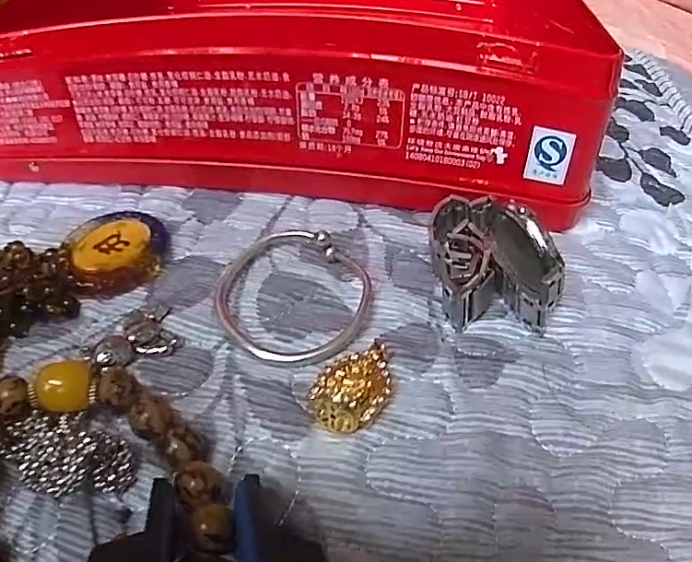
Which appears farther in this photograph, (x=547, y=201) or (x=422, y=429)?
(x=547, y=201)

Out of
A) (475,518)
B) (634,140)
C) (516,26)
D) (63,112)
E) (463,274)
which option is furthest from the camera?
(516,26)

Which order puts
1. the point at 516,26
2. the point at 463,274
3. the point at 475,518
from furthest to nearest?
the point at 516,26
the point at 463,274
the point at 475,518

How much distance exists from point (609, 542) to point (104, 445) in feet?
0.418

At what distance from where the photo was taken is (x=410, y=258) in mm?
185

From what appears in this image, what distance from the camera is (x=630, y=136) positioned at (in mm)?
258

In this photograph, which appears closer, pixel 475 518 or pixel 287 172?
pixel 475 518

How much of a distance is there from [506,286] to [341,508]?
80 mm

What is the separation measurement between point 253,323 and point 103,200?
89 millimetres

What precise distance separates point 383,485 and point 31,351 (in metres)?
0.108

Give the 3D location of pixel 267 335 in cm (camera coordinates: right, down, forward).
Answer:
(-2.2, 1.5, 15.8)

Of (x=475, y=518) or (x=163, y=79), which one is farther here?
(x=163, y=79)

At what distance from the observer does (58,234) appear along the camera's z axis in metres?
0.186

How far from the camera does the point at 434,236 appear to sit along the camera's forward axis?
6.80 inches

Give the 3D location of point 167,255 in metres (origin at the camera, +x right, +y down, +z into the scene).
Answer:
(-0.058, -0.009, 0.180)

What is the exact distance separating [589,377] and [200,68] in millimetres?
150

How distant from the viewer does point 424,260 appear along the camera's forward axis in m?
0.185

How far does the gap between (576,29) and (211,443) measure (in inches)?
8.03

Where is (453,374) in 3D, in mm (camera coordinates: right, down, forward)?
(30, 24, 151)

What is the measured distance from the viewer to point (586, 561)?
11.5 cm

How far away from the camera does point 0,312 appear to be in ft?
0.489

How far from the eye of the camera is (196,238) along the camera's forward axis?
7.38 inches

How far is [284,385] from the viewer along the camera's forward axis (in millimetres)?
146
